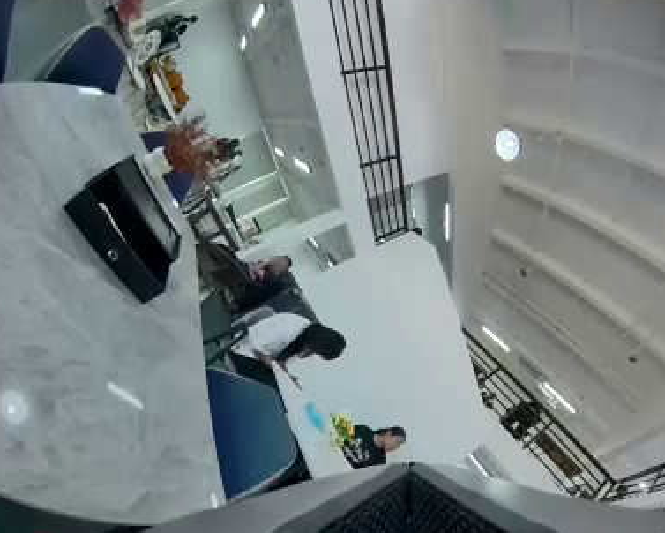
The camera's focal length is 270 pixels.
Distance, the surface at (413, 159) to the surface at (526, 514)? Report lengths in m.
5.31
Distance, the surface at (422, 168) to the surface at (348, 117)? Report lengths in m.
1.67
Distance, the surface at (261, 530) to the surface at (268, 369)? Report lengths in m.
1.55
